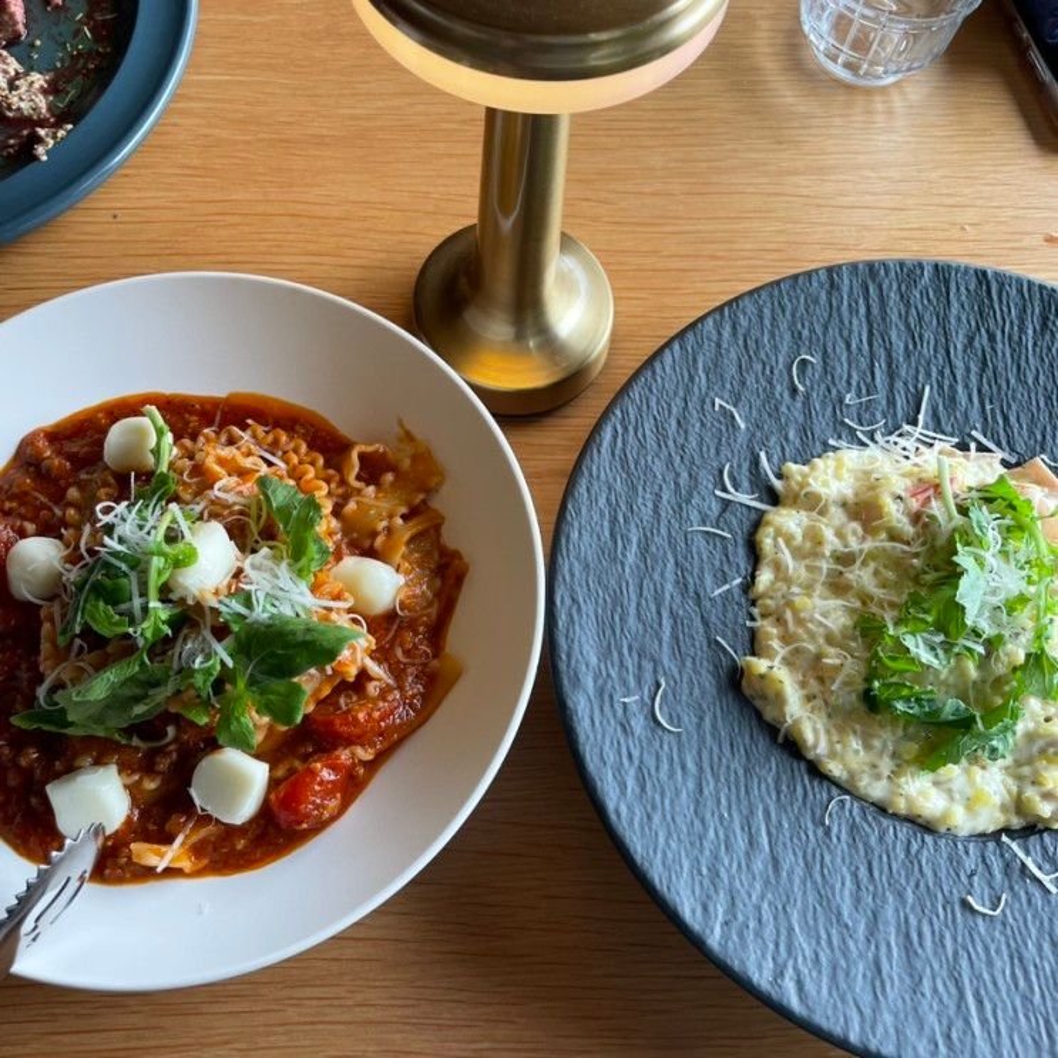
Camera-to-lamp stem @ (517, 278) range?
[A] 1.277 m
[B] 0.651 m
[B]
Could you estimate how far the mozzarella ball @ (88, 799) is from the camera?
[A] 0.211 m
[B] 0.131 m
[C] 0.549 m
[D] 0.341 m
[C]
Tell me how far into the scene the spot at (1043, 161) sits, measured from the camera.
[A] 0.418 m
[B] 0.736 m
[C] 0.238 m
[B]
